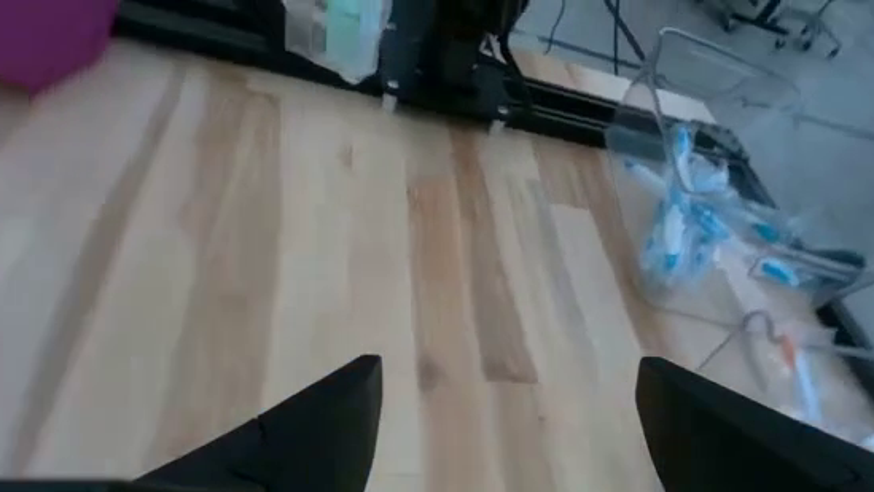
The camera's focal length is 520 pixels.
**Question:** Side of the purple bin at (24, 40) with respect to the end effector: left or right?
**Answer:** left

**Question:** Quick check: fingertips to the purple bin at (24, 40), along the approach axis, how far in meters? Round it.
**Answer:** 0.27m

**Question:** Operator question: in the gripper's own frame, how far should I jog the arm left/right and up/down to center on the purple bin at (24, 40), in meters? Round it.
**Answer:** 0.30m left and 0.09m up

